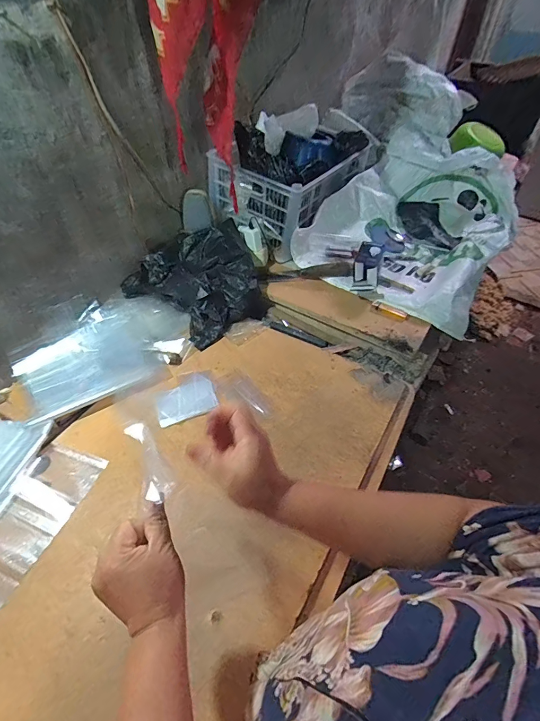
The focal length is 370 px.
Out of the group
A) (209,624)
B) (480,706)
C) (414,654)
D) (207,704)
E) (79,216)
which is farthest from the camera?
(79,216)

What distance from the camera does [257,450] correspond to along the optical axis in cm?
36.0

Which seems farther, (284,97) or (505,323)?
(505,323)

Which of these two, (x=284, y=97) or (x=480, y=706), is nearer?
(x=480, y=706)

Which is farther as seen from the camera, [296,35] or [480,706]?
[296,35]

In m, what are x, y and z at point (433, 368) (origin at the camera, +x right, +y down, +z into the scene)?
(0.803, 0.040, 1.823)

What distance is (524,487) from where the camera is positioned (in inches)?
54.53

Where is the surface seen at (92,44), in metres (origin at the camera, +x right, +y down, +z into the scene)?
(-0.298, -0.529, 0.623)

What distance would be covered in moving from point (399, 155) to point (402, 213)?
0.541 feet

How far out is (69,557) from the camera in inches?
21.33

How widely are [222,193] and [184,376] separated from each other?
51.1cm

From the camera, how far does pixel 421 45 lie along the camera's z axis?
1174 mm

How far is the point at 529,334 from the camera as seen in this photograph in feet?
6.33

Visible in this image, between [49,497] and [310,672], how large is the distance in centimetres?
50.9

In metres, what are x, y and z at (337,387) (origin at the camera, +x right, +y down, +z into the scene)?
(0.135, 0.054, 0.741)

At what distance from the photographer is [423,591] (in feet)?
0.87

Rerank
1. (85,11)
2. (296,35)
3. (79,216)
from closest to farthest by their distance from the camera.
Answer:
(85,11), (79,216), (296,35)

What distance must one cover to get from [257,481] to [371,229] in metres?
0.91

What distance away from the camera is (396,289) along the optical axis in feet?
2.92

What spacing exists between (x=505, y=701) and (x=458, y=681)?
0.03m

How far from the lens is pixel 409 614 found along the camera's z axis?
25.2cm

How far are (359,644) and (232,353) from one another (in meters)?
0.61

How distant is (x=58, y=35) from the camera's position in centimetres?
57.3
